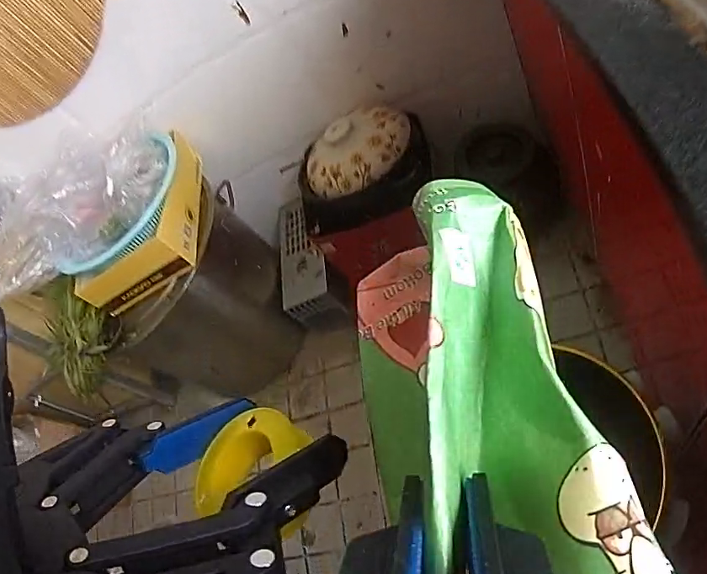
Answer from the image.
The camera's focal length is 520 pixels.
point <160, 12> or the green snack bag at <495, 397> nearer to camera

the green snack bag at <495, 397>

Would point <200, 557> be more than 100mm from the camera in this shot?

yes

how far between point <441, 22> and the green snack bag at <495, 397>

about 921mm

Check: point <641, 4> nearer than 400mm to camera?

yes

How far does point <441, 22> lie from the point of view of this shot?

about 872mm

